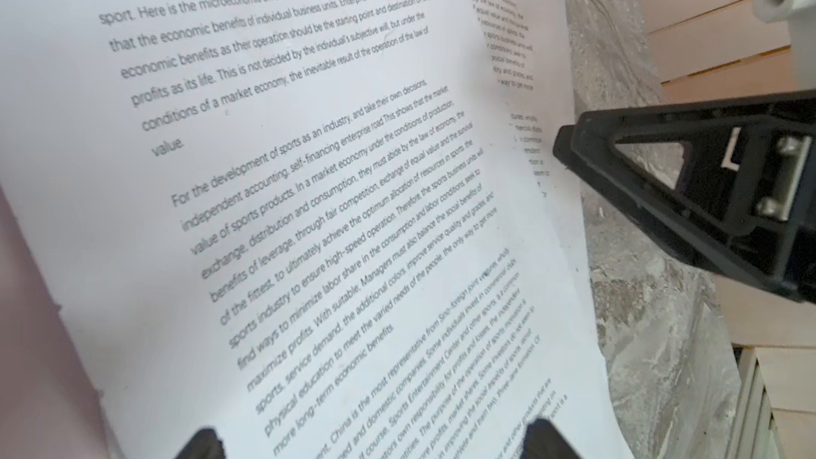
Query: How far ahead along the tool axis is the sheet at [232, 94] from the TCP? Round it.
Result: 3 inches
Query: Which direction, left or right, aligns the end effector with the sheet at [232, 94]?
Result: left
